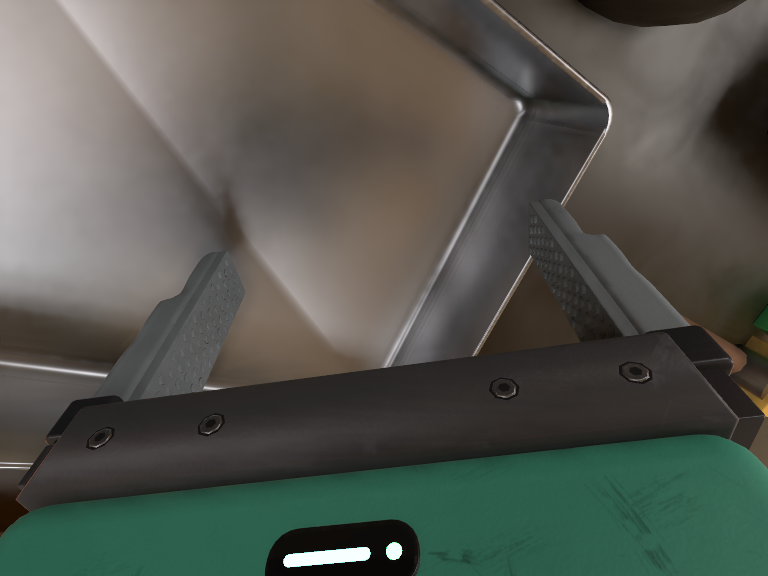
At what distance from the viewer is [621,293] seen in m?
0.104

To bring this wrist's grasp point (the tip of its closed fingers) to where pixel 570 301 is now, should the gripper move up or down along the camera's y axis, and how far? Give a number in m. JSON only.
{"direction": "down", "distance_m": 0.018}

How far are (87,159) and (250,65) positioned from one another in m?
0.066

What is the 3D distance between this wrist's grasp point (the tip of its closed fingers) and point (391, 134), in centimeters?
5.8

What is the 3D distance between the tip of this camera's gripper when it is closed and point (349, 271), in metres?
0.049

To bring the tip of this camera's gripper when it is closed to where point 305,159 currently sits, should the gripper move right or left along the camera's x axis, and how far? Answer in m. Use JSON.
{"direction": "left", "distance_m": 0.030}

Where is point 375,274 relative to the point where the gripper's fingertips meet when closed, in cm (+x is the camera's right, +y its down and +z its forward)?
(-0.2, 0.8, 5.3)

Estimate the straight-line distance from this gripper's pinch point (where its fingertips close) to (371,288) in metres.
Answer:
0.058

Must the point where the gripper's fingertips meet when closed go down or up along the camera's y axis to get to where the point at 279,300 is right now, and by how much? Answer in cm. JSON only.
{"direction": "down", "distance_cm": 2.0}

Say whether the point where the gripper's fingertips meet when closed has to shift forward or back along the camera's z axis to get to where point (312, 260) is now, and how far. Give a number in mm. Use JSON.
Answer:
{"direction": "forward", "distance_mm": 36}

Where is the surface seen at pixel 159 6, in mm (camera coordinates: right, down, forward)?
(-72, -91, 140)

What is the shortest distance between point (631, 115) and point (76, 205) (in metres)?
0.270

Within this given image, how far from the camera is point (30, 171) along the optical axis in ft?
0.478

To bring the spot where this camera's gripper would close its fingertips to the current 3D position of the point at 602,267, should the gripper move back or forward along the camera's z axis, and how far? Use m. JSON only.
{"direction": "back", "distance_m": 0.050}

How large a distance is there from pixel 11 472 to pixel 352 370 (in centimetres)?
16.0

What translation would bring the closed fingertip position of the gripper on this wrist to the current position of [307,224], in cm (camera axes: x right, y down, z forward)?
(-3.2, -1.4, 2.7)

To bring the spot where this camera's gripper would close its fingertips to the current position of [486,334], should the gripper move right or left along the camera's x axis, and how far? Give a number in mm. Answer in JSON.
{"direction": "right", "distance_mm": 48}

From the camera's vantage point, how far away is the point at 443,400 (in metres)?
0.071

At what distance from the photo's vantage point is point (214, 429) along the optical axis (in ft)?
0.243

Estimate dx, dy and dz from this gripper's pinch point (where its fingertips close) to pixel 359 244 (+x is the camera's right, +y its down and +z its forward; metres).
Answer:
(-0.009, -0.006, 0.042)
